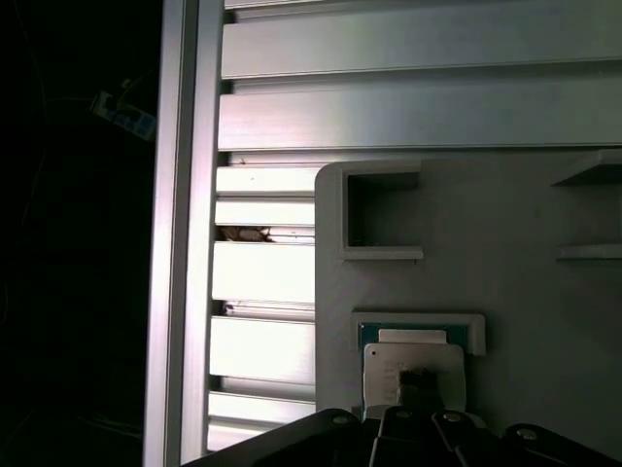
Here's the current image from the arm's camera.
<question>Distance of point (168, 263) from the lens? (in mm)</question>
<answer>208 mm</answer>
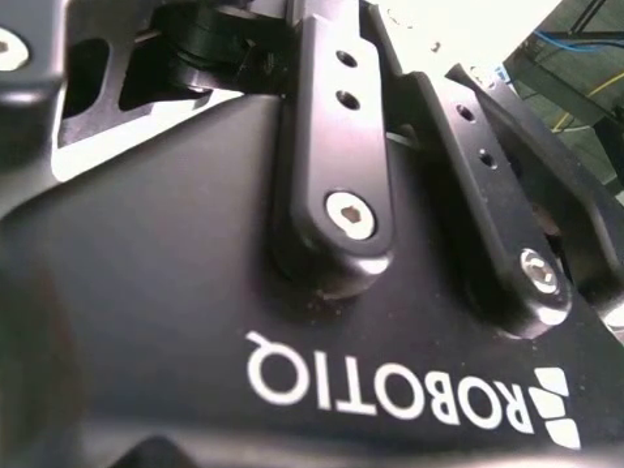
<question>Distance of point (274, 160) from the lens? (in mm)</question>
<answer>88 mm</answer>
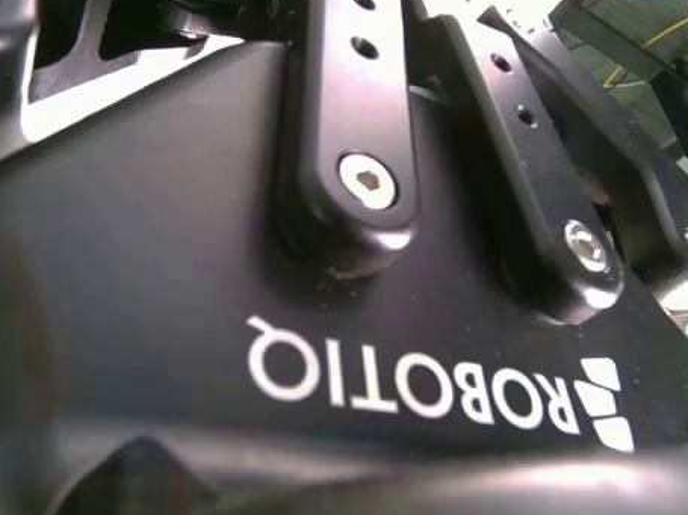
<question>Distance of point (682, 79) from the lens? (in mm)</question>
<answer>1443 mm</answer>
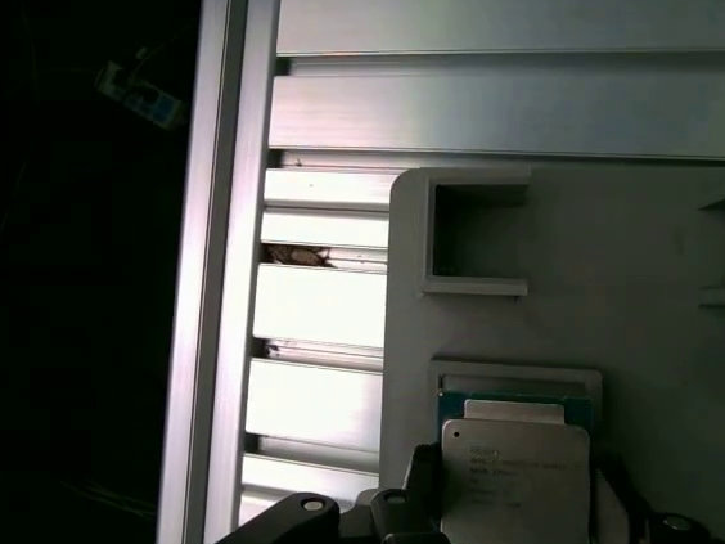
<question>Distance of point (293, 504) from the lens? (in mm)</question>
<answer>99 mm</answer>
